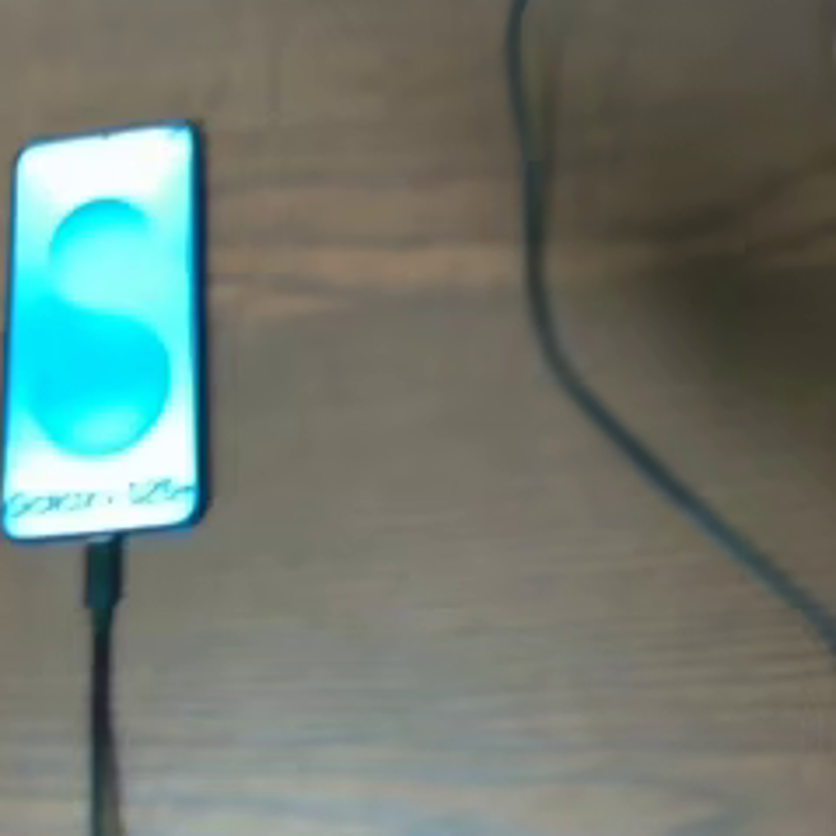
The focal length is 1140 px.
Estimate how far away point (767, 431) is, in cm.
38.0
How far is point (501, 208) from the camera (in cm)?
42.0
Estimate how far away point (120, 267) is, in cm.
42.2
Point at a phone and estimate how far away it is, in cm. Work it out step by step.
Location: (103, 452)
Edges: (8, 332), (201, 332)
Size in pixels = 201 - 8 = 193 px
Actual size: about 7.3 cm
Distance = focal length * actual size / size in pixels = 1140 * 7.3 / 193 = 43.1 cm
